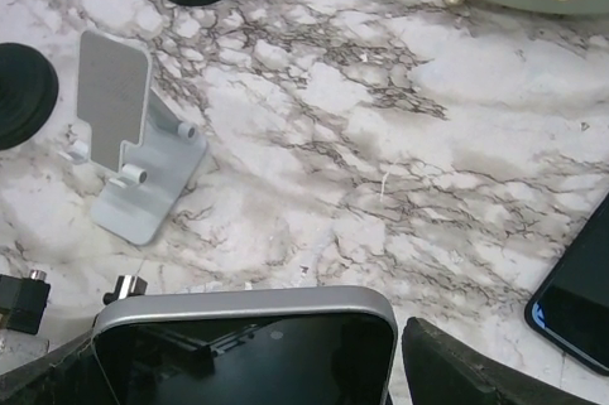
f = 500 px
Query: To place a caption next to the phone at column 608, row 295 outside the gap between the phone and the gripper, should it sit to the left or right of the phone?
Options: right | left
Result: right
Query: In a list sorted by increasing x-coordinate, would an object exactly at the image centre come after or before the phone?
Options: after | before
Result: before
